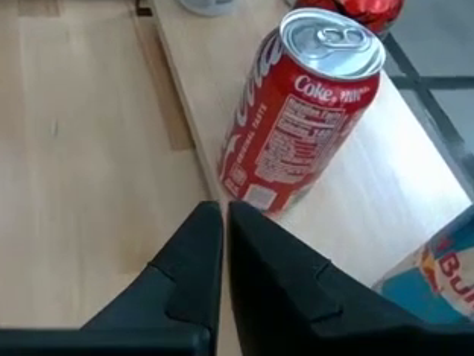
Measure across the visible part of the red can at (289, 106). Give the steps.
Actual size ≈ 5.9 cm
Edges: (246, 84), (346, 135)
Size in pixels = √((346 − 246)² + (135 − 84)²) = 112 px
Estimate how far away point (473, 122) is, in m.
1.84
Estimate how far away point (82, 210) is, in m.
0.35
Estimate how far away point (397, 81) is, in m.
1.89
